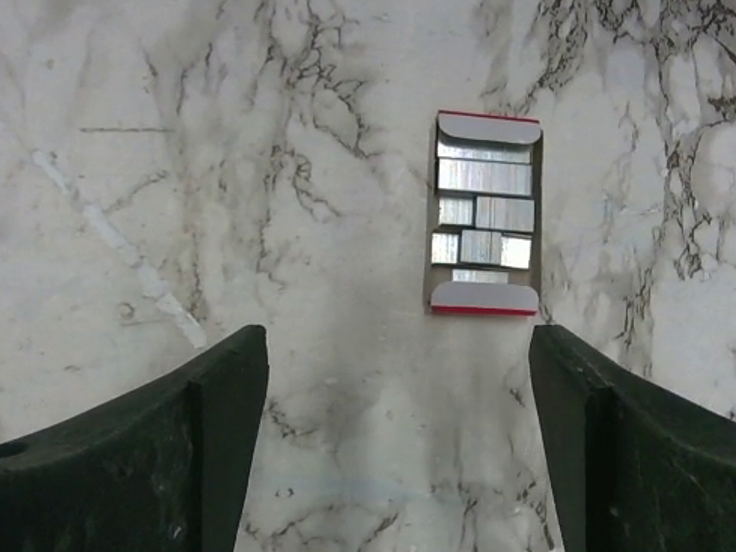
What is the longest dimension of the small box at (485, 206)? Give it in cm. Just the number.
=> 7.3
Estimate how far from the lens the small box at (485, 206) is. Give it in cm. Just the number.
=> 21.8
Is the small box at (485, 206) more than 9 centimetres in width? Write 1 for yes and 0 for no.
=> 0
